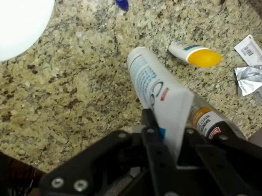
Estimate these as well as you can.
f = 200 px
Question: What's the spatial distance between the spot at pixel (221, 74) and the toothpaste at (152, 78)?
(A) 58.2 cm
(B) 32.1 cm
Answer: B

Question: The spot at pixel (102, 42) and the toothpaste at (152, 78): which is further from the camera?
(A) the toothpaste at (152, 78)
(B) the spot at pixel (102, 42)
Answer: B

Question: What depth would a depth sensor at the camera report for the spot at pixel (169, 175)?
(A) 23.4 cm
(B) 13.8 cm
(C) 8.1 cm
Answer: C

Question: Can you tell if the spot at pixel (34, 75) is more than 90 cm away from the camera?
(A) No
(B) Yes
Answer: A

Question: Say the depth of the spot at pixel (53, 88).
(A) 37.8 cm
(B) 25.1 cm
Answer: A

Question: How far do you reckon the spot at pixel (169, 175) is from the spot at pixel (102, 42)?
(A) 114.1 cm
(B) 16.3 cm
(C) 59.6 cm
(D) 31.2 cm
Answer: D

